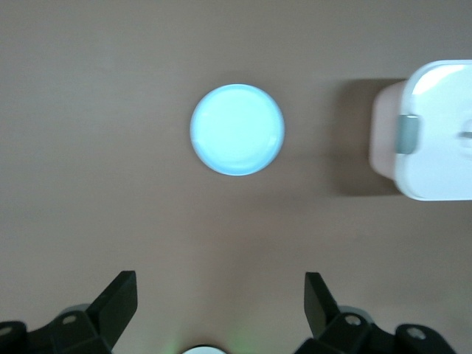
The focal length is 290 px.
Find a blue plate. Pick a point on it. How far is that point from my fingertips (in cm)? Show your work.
Where the fingertips would meet: at (220, 288), depth ≈ 16.4 cm
Blue plate: at (237, 125), depth ≈ 60.0 cm
Forward = object depth − fingertip depth = 60.0 − 16.4 = 43.6 cm
Right of the fingertips ≈ 0.8 cm
Down from the fingertips ≈ -17.6 cm
Total distance = √(forward² + right² + down²) = √(43.6² + 0.8² + (-17.6)²) = 47.0 cm
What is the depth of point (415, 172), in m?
0.49
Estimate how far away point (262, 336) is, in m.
0.71
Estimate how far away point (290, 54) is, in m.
0.58
